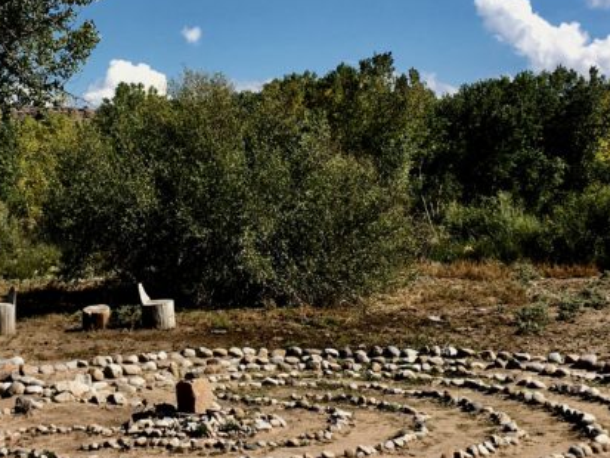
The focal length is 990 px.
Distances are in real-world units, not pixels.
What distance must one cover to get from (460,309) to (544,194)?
2391cm

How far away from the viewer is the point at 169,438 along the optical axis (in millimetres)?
9009

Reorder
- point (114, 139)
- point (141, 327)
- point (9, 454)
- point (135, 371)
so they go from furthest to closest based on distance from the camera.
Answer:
point (114, 139) > point (141, 327) > point (135, 371) > point (9, 454)

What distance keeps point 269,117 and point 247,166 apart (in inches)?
60.4

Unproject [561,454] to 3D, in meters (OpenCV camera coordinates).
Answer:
(1.98, 1.74, 8.35)

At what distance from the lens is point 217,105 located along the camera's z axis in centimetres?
1776

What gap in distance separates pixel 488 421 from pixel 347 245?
7.51 m

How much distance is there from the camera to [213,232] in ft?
53.6

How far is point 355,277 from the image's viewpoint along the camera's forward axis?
1722 centimetres

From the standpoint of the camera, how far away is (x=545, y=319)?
15.7m

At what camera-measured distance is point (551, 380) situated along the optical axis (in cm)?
1189

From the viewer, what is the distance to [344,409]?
10377mm

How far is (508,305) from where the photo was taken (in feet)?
58.3

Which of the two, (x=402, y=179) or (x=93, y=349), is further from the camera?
(x=402, y=179)

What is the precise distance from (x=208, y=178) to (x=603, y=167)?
30.5m

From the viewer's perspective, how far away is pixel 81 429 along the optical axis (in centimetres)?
938

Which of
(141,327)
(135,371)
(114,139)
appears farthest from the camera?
(114,139)

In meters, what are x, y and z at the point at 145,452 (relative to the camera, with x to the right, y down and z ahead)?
(-1.38, 1.92, 8.64)

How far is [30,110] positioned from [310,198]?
6834 mm

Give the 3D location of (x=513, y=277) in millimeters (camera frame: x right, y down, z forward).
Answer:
(4341, 971, 22076)

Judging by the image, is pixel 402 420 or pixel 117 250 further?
pixel 117 250

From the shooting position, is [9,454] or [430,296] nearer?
[9,454]

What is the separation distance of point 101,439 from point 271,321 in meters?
6.54
